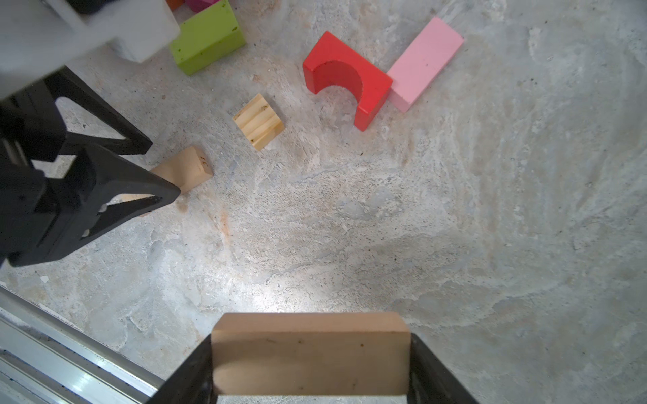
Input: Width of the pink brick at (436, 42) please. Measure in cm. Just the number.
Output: 2.9
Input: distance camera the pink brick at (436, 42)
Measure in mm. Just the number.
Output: 170
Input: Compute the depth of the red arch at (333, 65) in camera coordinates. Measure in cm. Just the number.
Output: 16.6
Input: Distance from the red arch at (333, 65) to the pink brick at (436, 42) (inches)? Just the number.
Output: 3.2
